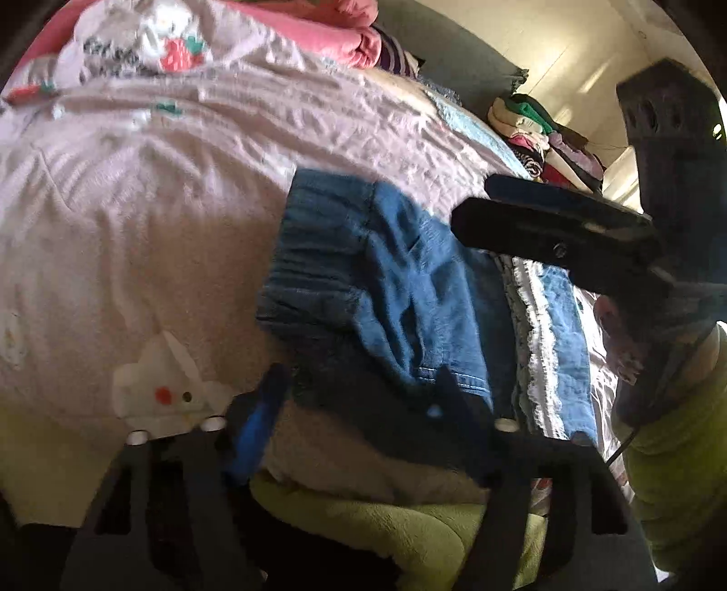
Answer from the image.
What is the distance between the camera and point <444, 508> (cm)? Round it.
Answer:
Roughly 12 cm.
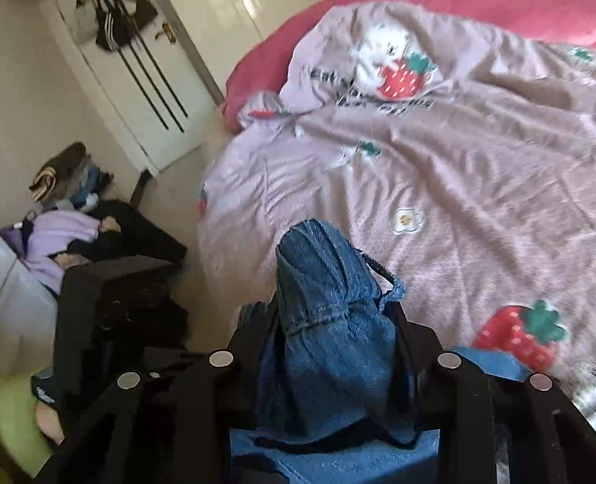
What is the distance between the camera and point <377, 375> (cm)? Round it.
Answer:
Roughly 9 cm.
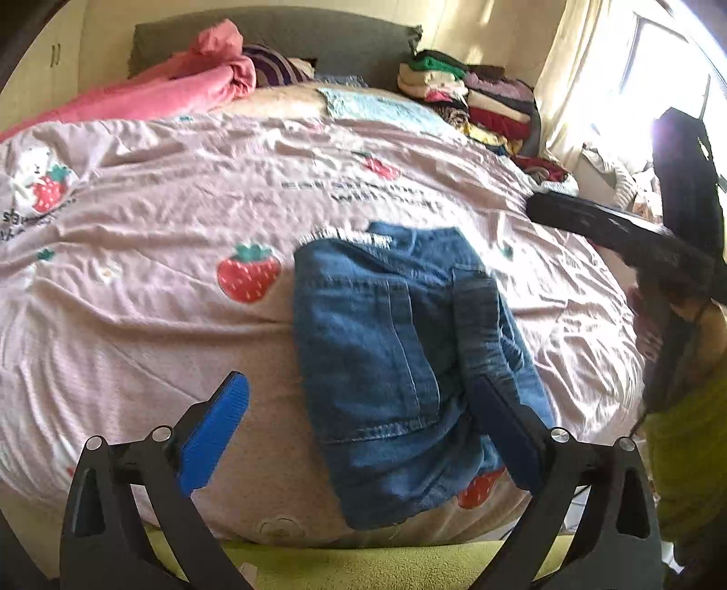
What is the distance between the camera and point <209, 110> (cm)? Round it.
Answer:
Roughly 61 cm.
